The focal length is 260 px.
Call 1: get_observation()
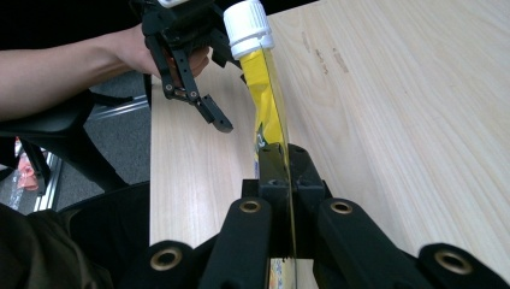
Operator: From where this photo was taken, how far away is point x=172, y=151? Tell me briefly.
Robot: Roughly 0.354 m.
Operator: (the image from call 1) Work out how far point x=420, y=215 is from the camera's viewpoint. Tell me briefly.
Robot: Looks like 0.258 m.
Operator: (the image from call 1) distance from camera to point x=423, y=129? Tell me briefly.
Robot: Maybe 0.298 m.
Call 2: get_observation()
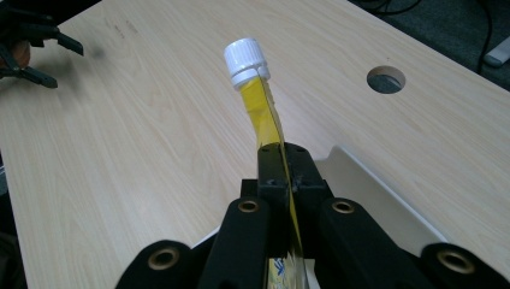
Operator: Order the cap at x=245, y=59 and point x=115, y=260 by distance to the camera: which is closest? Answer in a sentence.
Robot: It looks like the cap at x=245, y=59 is nearer.
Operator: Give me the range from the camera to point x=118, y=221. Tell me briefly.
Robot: Depth: 0.328 m.
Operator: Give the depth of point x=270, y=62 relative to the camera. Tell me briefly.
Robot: About 0.401 m from the camera.
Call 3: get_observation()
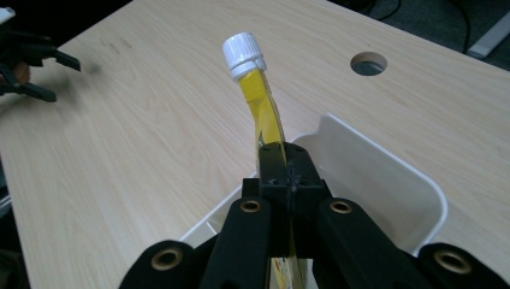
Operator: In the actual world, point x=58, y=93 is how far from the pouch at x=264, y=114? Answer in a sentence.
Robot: My estimate is 0.542 m.
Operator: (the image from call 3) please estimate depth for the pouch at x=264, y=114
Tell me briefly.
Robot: Roughly 0.125 m.
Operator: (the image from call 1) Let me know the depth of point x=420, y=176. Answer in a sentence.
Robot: Point x=420, y=176 sits about 0.275 m away.
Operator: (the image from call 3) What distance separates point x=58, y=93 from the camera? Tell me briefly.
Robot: About 0.499 m from the camera.
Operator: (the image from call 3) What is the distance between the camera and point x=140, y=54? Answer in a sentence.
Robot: It's roughly 0.500 m from the lens.
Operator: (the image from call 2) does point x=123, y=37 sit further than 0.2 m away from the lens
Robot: Yes
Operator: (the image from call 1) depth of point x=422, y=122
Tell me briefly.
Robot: Close to 0.302 m.
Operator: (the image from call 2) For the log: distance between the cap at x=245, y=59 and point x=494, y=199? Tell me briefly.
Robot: Close to 0.303 m.
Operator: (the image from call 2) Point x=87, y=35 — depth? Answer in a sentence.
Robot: I'd say 0.518 m.
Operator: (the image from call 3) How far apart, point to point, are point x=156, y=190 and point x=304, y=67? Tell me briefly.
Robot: About 0.273 m, straight-line.
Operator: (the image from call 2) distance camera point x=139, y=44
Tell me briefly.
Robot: Roughly 0.478 m.
